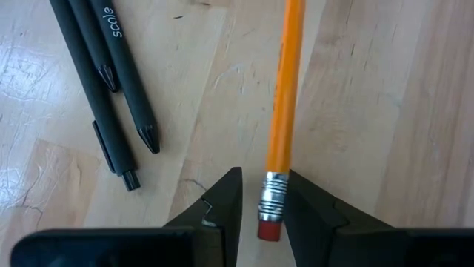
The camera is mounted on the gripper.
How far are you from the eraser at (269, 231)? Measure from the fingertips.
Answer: roughly 31 mm
